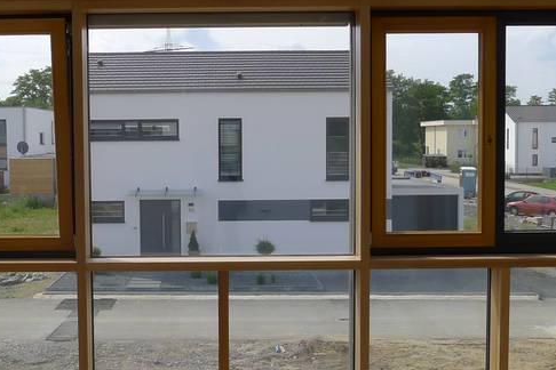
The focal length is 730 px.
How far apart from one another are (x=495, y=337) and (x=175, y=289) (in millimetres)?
1926

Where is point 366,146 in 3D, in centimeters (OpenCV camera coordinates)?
(50, -22, 421)

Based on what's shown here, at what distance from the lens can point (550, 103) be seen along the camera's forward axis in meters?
4.40

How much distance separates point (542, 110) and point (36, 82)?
2.98 meters

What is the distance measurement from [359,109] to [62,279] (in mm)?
2010

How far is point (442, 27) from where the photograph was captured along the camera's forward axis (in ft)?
14.1

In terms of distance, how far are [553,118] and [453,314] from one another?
51.4 inches

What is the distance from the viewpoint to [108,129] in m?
4.21

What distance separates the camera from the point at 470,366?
14.7ft

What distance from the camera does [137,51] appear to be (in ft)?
13.8

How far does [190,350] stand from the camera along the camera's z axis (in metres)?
4.31

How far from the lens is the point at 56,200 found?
13.7 ft

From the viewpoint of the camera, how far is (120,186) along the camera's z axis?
13.9 ft

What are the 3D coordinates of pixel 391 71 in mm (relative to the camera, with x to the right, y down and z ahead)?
(659, -666, 4308)

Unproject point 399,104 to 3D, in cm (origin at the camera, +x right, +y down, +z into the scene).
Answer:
(71, -47, 433)

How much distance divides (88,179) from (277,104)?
3.95 ft

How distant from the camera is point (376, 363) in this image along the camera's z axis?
4.36 metres

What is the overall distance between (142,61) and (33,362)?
6.29 feet
